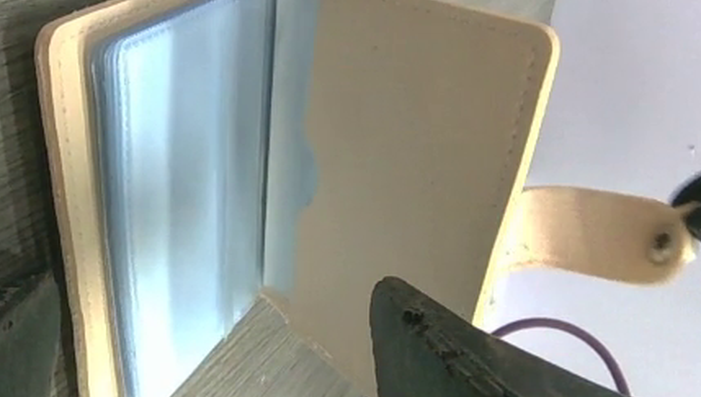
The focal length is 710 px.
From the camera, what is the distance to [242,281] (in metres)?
0.20

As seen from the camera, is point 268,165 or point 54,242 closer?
point 54,242

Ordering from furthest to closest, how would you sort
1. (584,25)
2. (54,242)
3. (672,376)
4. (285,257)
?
(672,376), (584,25), (285,257), (54,242)

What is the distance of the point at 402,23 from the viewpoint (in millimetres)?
145

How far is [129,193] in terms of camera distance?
0.14 m

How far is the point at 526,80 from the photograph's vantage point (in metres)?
0.14

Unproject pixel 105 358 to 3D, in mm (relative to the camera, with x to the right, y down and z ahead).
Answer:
(-56, 37, 155)

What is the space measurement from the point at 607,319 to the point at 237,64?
66.2 cm

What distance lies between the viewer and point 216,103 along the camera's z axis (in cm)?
15.5

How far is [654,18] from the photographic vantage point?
2.033 feet

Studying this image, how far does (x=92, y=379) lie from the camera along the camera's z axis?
0.498 feet

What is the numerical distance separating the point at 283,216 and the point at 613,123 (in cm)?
53.9

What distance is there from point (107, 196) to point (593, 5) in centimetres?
57.6

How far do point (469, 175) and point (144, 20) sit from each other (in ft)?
0.24

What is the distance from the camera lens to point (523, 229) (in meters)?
0.17

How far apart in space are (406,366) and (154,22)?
0.08 m

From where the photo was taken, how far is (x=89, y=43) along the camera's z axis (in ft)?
0.41

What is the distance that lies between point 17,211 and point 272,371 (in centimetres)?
16.8

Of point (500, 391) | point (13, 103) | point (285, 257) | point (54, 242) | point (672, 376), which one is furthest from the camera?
point (672, 376)

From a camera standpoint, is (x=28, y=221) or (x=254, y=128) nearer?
(x=28, y=221)

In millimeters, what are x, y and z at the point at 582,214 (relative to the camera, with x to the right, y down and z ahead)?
(52, 4, 175)

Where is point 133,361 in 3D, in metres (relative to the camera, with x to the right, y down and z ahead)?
(-0.051, 0.038, 0.159)

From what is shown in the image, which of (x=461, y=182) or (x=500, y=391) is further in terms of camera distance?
(x=461, y=182)
